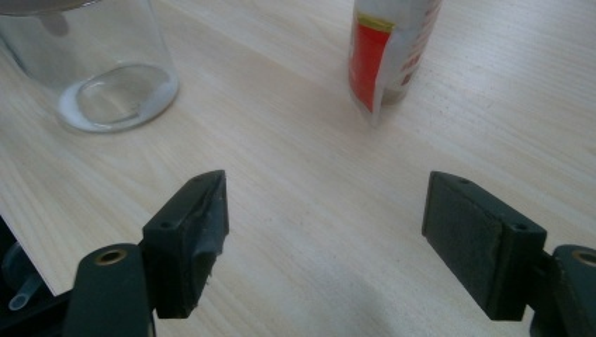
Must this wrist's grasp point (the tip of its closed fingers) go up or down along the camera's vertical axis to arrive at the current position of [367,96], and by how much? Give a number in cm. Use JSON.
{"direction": "up", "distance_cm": 5.1}

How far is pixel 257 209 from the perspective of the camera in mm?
162

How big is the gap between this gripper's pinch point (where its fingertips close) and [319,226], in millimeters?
50

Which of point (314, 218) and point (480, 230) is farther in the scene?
point (314, 218)

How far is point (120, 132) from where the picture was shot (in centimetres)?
19.2

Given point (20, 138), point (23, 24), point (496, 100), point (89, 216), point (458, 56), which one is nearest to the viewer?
point (23, 24)

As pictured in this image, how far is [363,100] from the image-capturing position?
19.6 centimetres

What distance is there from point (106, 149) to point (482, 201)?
0.197 m

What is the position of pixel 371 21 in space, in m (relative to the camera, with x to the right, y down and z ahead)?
(0.038, -0.076, 0.157)

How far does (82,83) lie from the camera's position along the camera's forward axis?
16.4 centimetres

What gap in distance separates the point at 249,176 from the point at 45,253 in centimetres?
10.5

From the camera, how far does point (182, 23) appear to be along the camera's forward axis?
27.3cm

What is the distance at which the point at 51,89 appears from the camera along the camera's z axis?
0.543ft

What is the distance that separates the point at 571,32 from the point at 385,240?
0.910 ft

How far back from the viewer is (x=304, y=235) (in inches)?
6.05

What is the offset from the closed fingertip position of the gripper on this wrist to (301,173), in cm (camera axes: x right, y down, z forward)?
(-0.6, -0.4, 6.3)

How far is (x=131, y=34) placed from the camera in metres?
0.162

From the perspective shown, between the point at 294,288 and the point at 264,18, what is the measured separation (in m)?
0.238

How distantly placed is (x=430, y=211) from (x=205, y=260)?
6.8 cm

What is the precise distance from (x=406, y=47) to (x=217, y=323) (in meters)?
0.162

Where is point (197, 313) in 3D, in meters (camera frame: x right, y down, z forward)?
(-0.043, 0.063, 0.131)

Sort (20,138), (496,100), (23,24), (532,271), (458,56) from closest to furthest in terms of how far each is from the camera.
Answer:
(532,271), (23,24), (20,138), (496,100), (458,56)

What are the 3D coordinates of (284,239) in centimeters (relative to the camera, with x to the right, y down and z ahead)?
(-0.6, 3.5, 15.2)

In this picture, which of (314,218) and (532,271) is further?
(314,218)

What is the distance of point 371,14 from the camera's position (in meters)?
0.155

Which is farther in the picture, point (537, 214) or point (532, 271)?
point (537, 214)

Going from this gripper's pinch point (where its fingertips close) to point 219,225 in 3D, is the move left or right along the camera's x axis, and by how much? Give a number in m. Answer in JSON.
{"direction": "left", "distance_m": 0.031}
